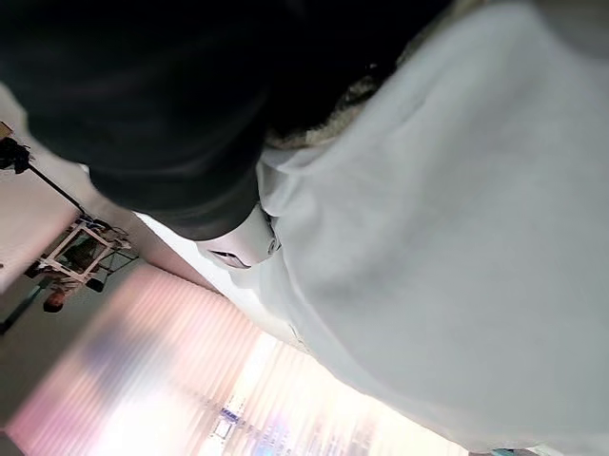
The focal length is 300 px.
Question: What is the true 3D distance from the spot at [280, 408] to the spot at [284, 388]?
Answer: 10.2 cm

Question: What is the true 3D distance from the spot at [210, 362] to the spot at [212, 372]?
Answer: 6.4 cm

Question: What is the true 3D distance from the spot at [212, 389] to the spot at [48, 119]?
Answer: 186.9 cm

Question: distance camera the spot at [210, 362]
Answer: 182.4 cm

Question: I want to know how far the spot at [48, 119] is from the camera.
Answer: 13.0 cm

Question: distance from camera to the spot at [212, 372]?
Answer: 178.6 cm

